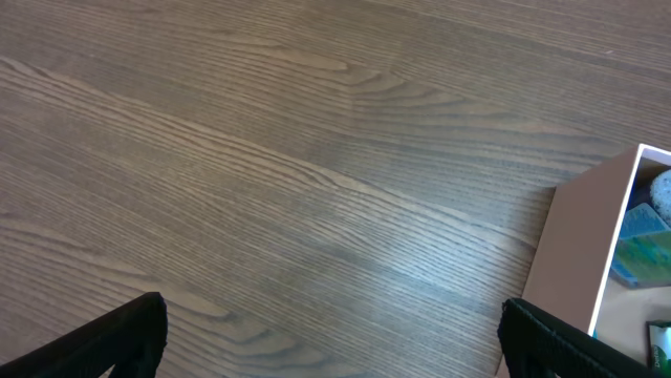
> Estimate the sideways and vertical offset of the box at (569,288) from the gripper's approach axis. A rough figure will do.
To center the box at (569,288) on the tool axis, the gripper moves 6 inches right and 4 inches down.
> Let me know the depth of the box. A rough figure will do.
From where the picture was taken, the box is about 9 inches away.
